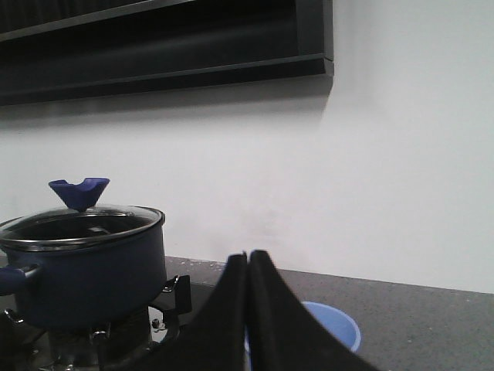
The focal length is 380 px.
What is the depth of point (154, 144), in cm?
69.1
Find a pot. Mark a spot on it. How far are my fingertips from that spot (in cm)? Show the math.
Where the fingertips would meet: at (252, 280), depth ~ 11.7 cm
Pot: at (86, 266), depth ~ 35.3 cm
Forward = object depth - fingertip depth = 35.3 - 11.7 = 23.6 cm
Right of the fingertips ~ -15.2 cm
Down from the fingertips ~ 5.1 cm
Straight-line distance = sqrt(forward**2 + right**2 + down**2) = sqrt(23.6**2 + (-15.2)**2 + 5.1**2) = 28.5 cm
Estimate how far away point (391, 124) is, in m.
0.52
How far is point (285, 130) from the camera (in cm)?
58.6
